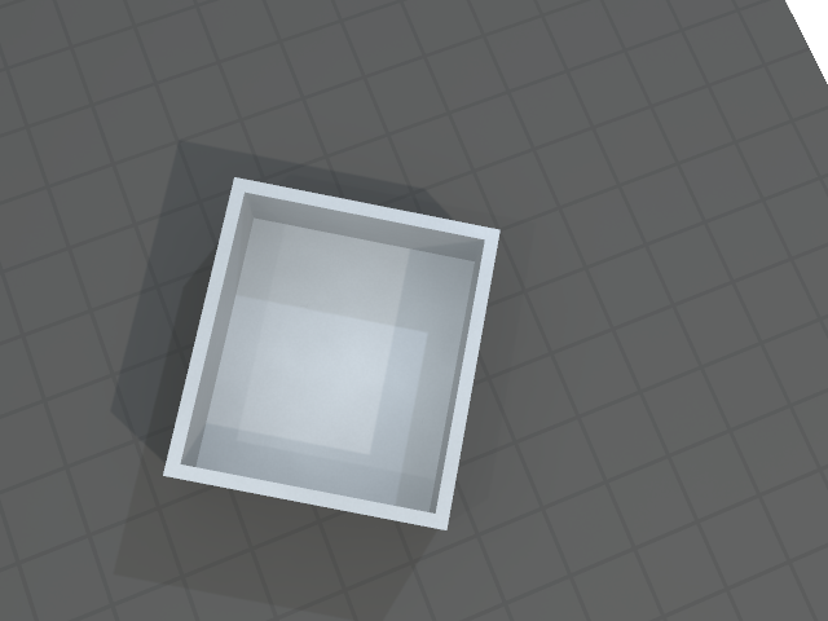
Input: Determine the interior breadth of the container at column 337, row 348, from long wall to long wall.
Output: 7.0 cm
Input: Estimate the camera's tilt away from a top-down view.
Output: 12 deg
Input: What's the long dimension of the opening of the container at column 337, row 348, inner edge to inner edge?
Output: 7.8 cm
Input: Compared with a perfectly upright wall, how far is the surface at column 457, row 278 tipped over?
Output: 90 deg
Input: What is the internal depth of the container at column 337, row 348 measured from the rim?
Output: 2.5 cm
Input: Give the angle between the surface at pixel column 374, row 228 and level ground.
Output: 90 deg
